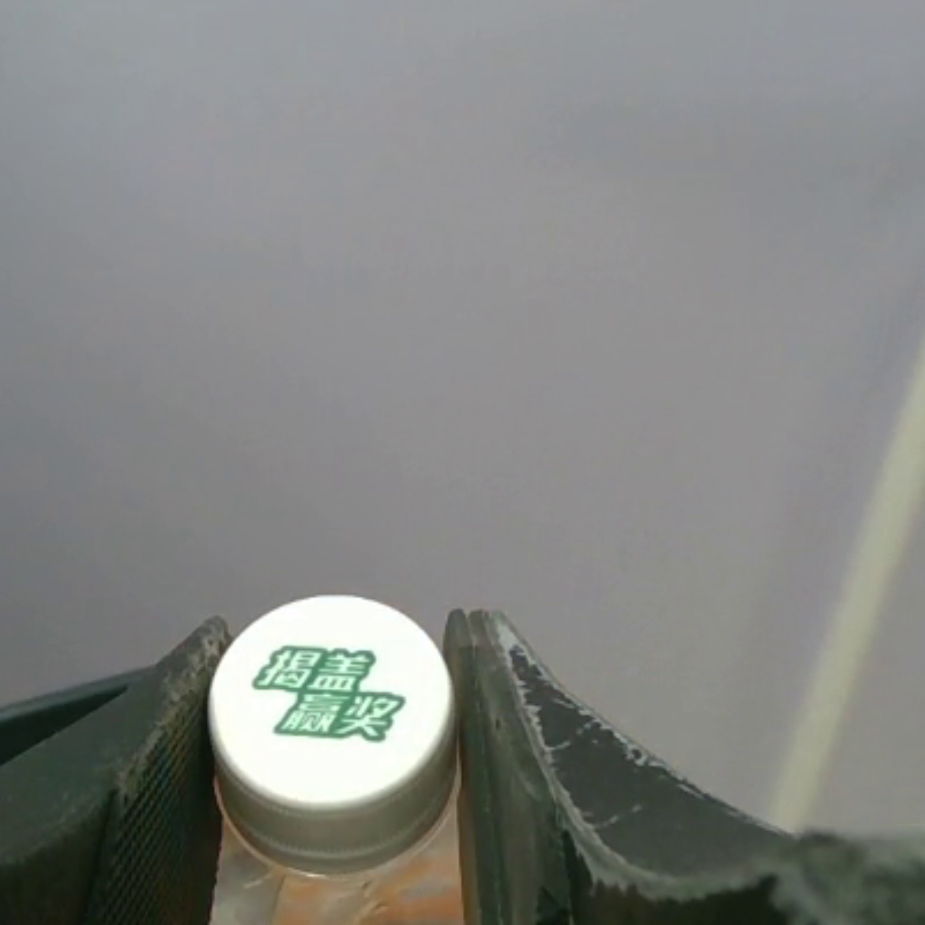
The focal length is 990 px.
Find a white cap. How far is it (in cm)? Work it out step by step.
Pixel: (328, 690)
Opposite edges: (325, 598), (337, 870)
Apparent span = √((337 - 325)² + (870 - 598)²) = 272 px
Actual span ≈ 3.2 cm
Distance = focal length × actual span / apparent span = 990 × 3.2 / 272 = 11.6 cm
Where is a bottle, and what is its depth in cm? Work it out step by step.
Pixel: (361, 870)
Opposite edges: (220, 801), (453, 801)
Apparent span = 453 - 220 = 233 px
Actual span ≈ 2.7 cm
Distance = focal length × actual span / apparent span = 990 × 2.7 / 233 = 11.5 cm
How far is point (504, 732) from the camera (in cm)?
9.7
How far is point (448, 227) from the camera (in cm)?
57.5
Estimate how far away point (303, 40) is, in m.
0.549
